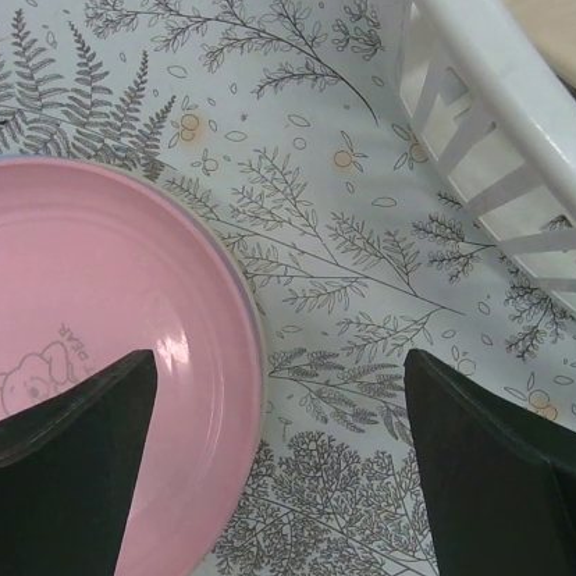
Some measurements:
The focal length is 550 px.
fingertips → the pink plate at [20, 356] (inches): 5.9
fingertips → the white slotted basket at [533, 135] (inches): 3.3
